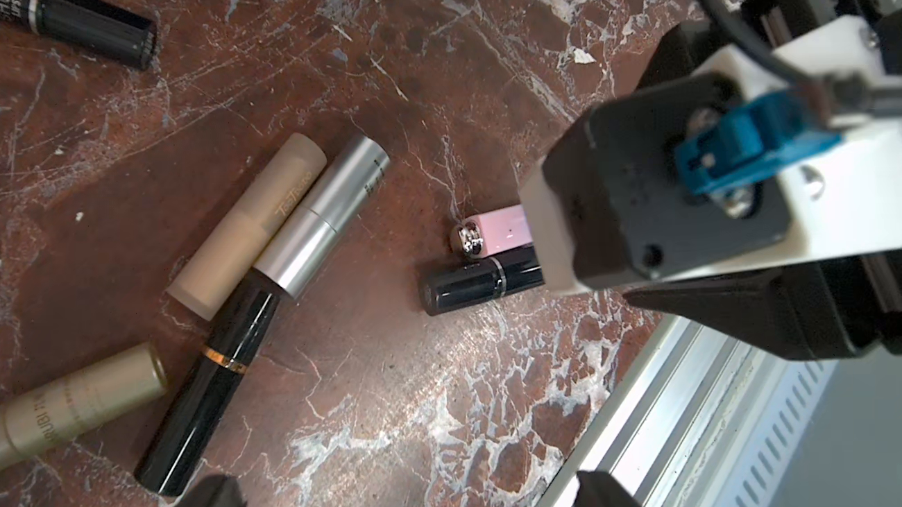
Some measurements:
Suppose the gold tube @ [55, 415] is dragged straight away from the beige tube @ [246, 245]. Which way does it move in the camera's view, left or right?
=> Left
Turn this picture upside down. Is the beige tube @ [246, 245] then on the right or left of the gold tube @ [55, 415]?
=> Left
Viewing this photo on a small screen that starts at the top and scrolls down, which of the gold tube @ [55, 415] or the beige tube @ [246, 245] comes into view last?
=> The gold tube
